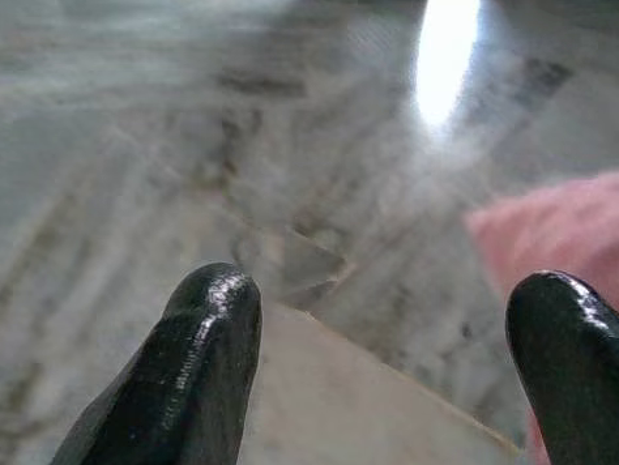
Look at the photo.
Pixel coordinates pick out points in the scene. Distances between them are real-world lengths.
**how far between the point at x=93, y=176 and the point at x=512, y=90
No need to be exact.**
0.79m

**Ranking the point at x=93, y=176 and the point at x=29, y=80 by distance from the camera, which comes out farther?**
the point at x=29, y=80

**Who is nearer to the camera, the point at x=274, y=247 or the point at x=427, y=110?**
the point at x=274, y=247

**The point at x=274, y=247 is how far from the point at x=230, y=431? No need to be exact.**
0.63m

**Given the point at x=512, y=90 and the point at x=230, y=431, return the one farther from the camera.**
the point at x=512, y=90

**How far off is the point at x=182, y=128 from whoever took this picture? No need to be exact.**
0.94m

